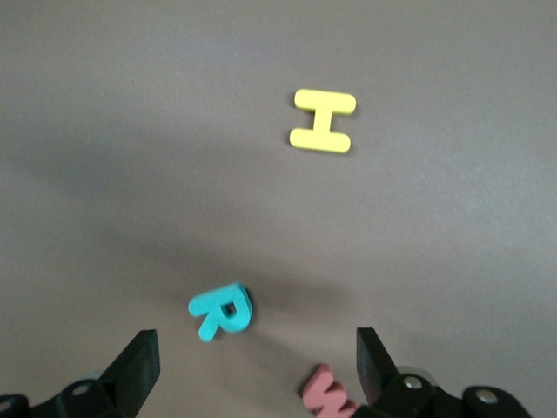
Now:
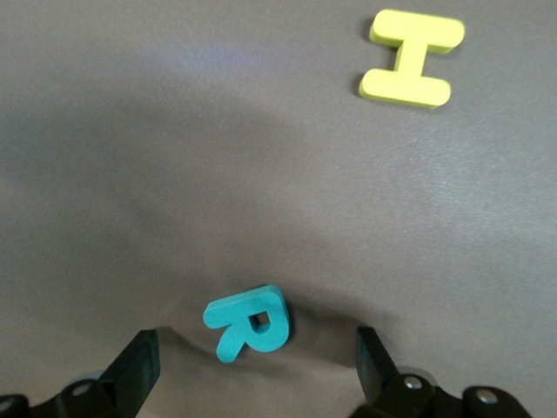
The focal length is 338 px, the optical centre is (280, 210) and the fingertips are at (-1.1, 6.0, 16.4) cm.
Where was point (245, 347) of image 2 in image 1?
[219, 329]
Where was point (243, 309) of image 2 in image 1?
[216, 301]
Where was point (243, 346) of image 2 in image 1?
[217, 328]
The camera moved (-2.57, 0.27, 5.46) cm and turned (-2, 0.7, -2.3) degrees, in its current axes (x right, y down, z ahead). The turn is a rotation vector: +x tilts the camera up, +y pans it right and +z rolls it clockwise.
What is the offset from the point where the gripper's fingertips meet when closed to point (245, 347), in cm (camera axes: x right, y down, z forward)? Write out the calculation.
Match in image 1: (219, 329)
Lens distortion: small
Corrected for the turn = (219, 329) rotated by (2, -0.7, 2.3) degrees = (211, 314)
Parallax in x = 211 − 245 = -34 px
Pixels from centre = 211 − 280 = -69 px
Depth = (focal length × move right − pixels from centre × move ahead) ÷ parallax = (338 × (-2.57) − (-69) × 5.46) ÷ (-34) = (-868.66 − (-376.74)) ÷ (-34) = -491.92 ÷ (-34) = 14.5 cm
Right of the camera = (x − centre x) × depth ÷ focal length = (245 − 280) × 14.5 ÷ 338 = -1.5 cm
Down from the camera = (y − centre y) × depth ÷ focal length = (347 − 210) × 14.5 ÷ 338 = 5.9 cm
From the fingertips = (right, down, depth) − fingertips = (-1.5, 5.9, 14.5) − (-1.1, 6.0, 16.4) = (-0.4, -0.1, -1.9) cm
If I closed now, would that point be between the fingertips? yes
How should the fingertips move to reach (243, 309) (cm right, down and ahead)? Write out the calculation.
Match in image 1: (216, 301)
Lens distortion: small
Corrected for the turn = (216, 301) rotated by (2, -0.7, 2.3) degrees = (209, 286)
Parallax in x = 209 − 243 = -34 px
Pixels from centre = 209 − 280 = -71 px
Depth = (focal length × move right − pixels from centre × move ahead) ÷ parallax = (338 × (-2.57) − (-71) × 5.46) ÷ (-34) = (-868.66 − (-387.66)) ÷ (-34) = -481 ÷ (-34) = 14.1 cm
Right of the camera = (x − centre x) × depth ÷ focal length = (243 − 280) × 14.1 ÷ 338 = -1.5 cm
Down from the camera = (y − centre y) × depth ÷ focal length = (309 − 210) × 14.1 ÷ 338 = 4.1 cm
From the fingertips = (right, down, depth) − fingertips = (-1.5, 4.1, 14.1) − (-1.1, 6.0, 16.4) = (-0.4, -1.9, -2.3) cm
If I closed now, would that point be between the fingertips? no
